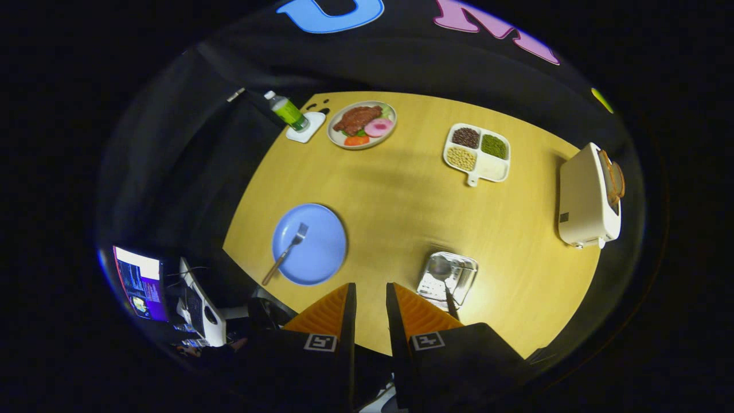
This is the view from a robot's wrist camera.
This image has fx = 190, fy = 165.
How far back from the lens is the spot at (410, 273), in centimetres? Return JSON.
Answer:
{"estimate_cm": 34.8}
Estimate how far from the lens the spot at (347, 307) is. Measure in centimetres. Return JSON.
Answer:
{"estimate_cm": 10.4}
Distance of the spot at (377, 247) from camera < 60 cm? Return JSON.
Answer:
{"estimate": true}
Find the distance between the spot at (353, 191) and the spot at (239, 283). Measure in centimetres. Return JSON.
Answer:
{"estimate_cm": 122.8}
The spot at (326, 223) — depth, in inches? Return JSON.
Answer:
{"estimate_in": 16.6}
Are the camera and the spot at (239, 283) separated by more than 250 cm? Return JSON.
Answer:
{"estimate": false}
